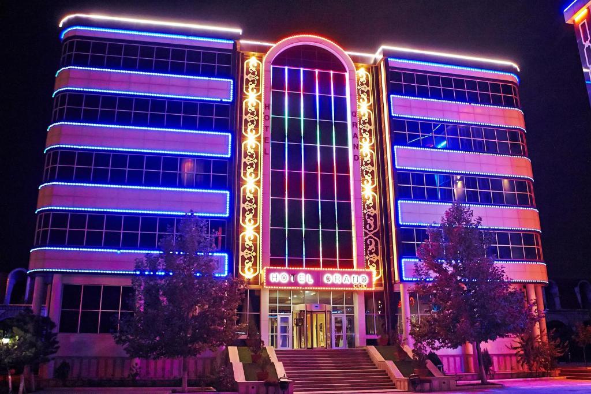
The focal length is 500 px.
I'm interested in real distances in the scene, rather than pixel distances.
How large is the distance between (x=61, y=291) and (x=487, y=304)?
2661 centimetres

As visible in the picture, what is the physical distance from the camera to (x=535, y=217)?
41.6 metres

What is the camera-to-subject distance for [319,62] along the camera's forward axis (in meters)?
42.1

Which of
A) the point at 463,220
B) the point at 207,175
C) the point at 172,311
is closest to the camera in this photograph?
the point at 172,311

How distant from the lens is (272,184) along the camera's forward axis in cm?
3822

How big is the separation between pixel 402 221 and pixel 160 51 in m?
22.8

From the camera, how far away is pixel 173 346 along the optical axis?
24875mm

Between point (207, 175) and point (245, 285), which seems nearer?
point (245, 285)

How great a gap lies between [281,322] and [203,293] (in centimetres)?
1131

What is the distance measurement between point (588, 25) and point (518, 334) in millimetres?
18349

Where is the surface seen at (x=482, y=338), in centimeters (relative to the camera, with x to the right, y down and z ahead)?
(1047, 793, 2822)

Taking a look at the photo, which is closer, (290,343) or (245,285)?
(245,285)

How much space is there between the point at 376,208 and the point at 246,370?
17226 mm

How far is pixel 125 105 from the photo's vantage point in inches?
1459

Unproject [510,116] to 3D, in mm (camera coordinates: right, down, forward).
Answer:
(18606, -6993, 43562)

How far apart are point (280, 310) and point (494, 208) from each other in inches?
751

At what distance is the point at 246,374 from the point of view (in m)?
27.5

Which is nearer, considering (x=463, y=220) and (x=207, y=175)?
(x=463, y=220)

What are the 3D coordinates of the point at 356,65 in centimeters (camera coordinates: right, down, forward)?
(528, -1131, 4325)

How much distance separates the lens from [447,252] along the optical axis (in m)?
30.1

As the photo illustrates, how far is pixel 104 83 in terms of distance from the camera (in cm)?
3722

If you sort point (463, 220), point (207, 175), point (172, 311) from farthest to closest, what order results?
1. point (207, 175)
2. point (463, 220)
3. point (172, 311)

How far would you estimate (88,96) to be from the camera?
36.7 m
